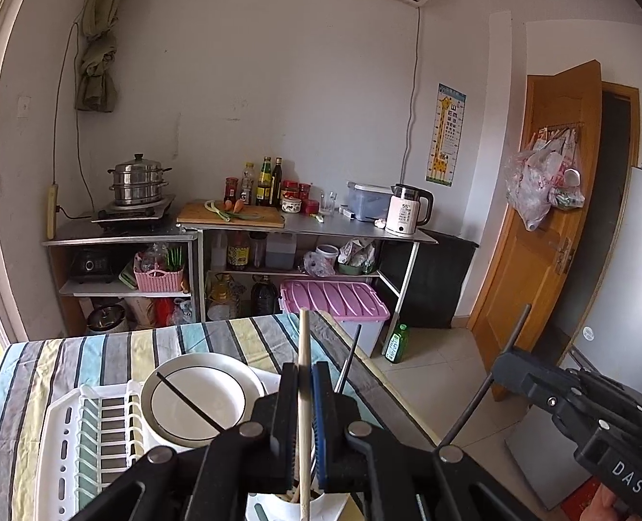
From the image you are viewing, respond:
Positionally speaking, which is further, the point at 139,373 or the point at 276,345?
the point at 276,345

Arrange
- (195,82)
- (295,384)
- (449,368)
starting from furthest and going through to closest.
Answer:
(449,368) → (195,82) → (295,384)

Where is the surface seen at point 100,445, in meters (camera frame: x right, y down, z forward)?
(-0.289, 0.234, 0.246)

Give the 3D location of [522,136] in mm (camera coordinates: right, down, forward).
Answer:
(1394, -901, 1560)

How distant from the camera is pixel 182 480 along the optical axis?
0.180ft

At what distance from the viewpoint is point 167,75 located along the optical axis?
1.17m

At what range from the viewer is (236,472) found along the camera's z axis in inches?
2.18

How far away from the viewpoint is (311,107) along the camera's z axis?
57.27 inches

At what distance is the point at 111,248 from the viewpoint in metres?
1.12

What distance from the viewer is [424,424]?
399 mm

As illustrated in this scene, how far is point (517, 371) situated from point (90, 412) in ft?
1.59

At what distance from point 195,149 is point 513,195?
1.76 metres

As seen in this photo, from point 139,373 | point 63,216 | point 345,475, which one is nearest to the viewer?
point 345,475

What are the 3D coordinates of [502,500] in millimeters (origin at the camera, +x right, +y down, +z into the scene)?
(44, 53, 41)

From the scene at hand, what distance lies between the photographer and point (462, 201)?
6.379 feet

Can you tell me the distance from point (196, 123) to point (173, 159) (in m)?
0.22

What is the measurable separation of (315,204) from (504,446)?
63.43 inches

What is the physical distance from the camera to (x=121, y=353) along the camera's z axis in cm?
42.0

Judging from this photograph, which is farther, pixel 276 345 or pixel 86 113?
pixel 86 113

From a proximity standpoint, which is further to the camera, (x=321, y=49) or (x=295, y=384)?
(x=321, y=49)

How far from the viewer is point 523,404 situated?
133.6cm

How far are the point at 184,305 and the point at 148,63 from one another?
4.338ft

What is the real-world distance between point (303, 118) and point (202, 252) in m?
0.89
